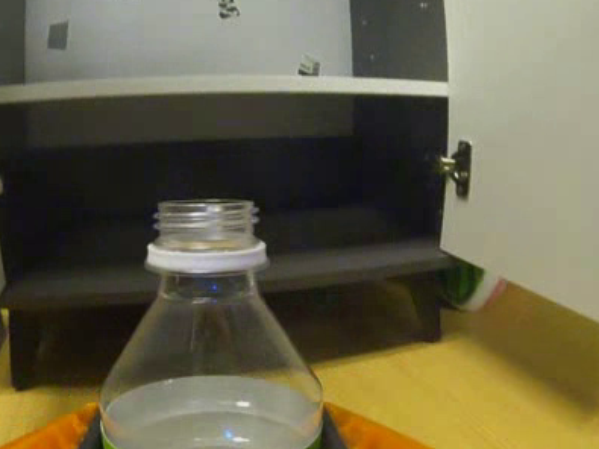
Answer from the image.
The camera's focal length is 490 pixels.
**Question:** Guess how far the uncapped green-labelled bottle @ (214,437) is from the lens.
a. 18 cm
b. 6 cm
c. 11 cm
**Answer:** c. 11 cm

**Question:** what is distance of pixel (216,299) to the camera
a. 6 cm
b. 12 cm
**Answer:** b. 12 cm

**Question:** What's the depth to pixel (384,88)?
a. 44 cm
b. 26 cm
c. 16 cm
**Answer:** a. 44 cm

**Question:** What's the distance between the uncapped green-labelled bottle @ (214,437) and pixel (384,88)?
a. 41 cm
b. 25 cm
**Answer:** a. 41 cm

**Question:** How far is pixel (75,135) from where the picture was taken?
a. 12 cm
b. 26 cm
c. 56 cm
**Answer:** c. 56 cm

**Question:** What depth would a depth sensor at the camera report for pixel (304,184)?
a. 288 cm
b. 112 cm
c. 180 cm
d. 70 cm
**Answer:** d. 70 cm

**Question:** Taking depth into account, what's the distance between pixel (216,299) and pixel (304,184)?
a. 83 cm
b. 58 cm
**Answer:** b. 58 cm

